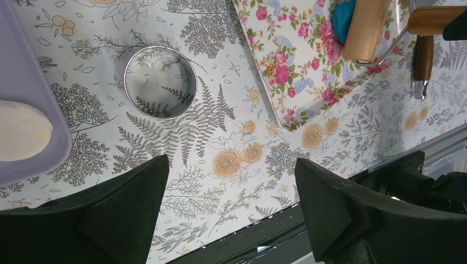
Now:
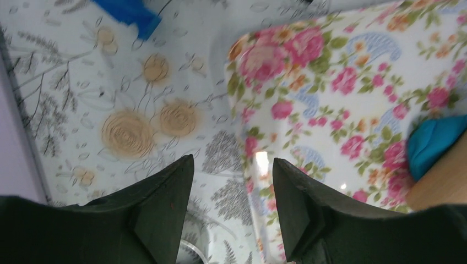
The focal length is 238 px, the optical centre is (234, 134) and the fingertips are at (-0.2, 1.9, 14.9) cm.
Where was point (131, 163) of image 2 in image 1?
[107, 8]
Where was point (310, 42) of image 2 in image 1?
out of view
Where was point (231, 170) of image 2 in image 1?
[190, 7]
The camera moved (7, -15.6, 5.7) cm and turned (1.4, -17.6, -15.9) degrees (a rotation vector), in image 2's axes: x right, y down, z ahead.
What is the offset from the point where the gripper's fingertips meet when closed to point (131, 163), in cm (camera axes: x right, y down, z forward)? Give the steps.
Match in image 1: (107, 8)
Lens distortion: small
Without the rotation = (107, 8) rotated by (-1.4, 17.6, 15.9) degrees = (223, 8)
Disparity in y = 8 − 163 = -155 px
Pixels from centre = 8 − 134 = -126 px
Depth = (focal length × move down − pixels from centre × move ahead) ÷ disparity = (238 × (-15.6) − (-126) × 5.7) ÷ (-155) = (-3712.8 − (-718.2)) ÷ (-155) = -2994.6 ÷ (-155) = 19.3 cm
Right of the camera ≈ -8.5 cm
Down from the camera ≈ 2.4 cm
From the fingertips = (right, down, depth) − fingertips = (-8.5, 2.4, 19.3) − (-0.2, 1.9, 14.9) = (-8.3, 0.5, 4.4) cm
Between the fingers? no
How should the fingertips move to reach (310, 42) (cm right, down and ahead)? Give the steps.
Match in image 1: out of view, so can't triangulate
Depth by eye ≈ 16.7 cm
Right of the camera = (x − centre x) × depth ÷ focal length = (310 − 234) × 16.7 ÷ 238 = 5.3 cm
Down from the camera = (y − centre y) × depth ÷ focal length = (42 − 134) × 16.7 ÷ 238 = -6.5 cm
From the fingertips = (right, down, depth) − fingertips = (5.3, -6.5, 16.7) − (-0.2, 1.9, 14.9) = (5.5, -8.4, 1.8) cm
Between the fingers? no
